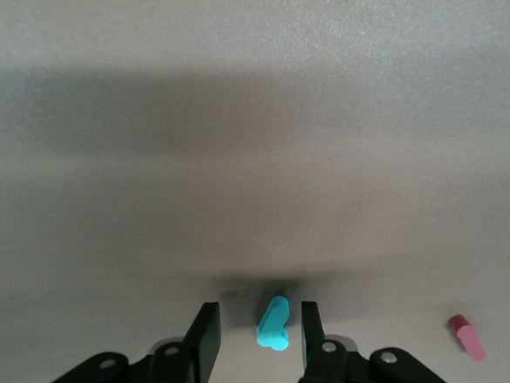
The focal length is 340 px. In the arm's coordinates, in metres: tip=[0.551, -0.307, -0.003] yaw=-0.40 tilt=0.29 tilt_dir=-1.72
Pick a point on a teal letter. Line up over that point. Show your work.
Teal letter: pixel (274, 324)
Spot straight below the gripper: (260, 321)
Offset right in the image ~ 0.006 m
Offset up in the image ~ 0.004 m
Image right, in the arm's axes = (cos(yaw), sin(yaw)) = (cos(-0.40), sin(-0.40)) = (0.921, -0.389)
Image up, in the arm's axes = (-sin(yaw), cos(yaw)) = (0.389, 0.921)
Move = offset right * image right + offset up * image up = 0.006 * (0.921, -0.389) + 0.004 * (0.389, 0.921) = (0.007, 0.001) m
Target = tip + move = (0.551, -0.307) + (0.007, 0.001) = (0.558, -0.306) m
Distance to move = sqrt(0.007**2 + 0.001**2) = 0.007 m
Lined up before the move (within 0.02 m)? 0.007 < 0.02, so yes
